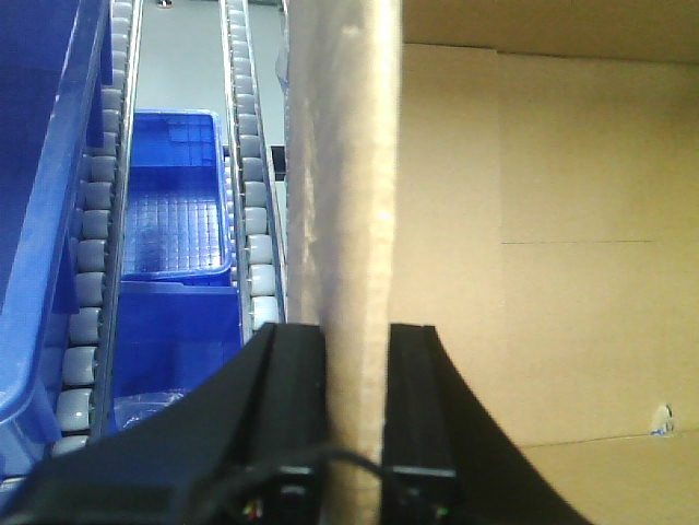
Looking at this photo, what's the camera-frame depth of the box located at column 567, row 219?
36.0cm, roughly.
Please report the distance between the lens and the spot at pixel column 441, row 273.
Looks like 33.6cm.
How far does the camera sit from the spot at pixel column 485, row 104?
Around 34.9cm.
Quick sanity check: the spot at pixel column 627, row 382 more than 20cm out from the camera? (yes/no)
yes
